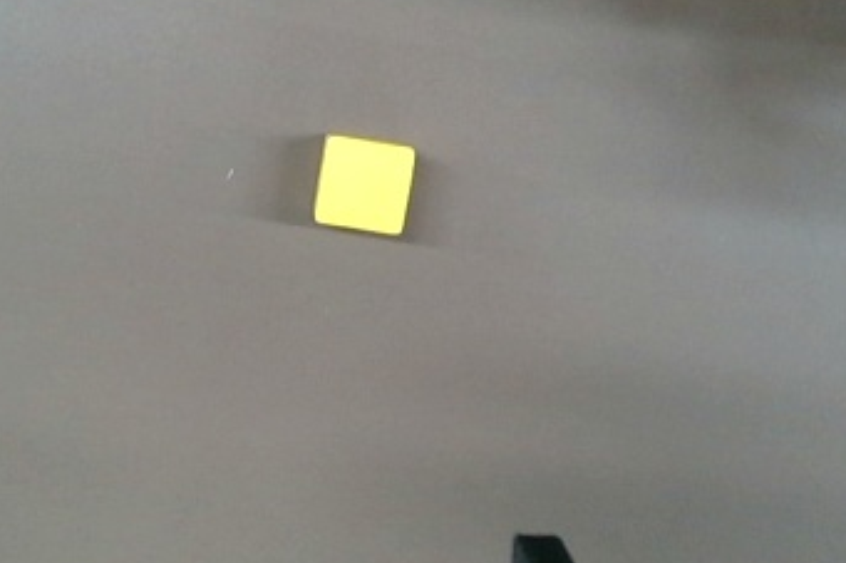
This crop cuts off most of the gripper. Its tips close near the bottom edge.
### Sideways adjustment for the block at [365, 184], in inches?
2.0 right

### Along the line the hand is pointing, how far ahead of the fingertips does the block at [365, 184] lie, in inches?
14.9

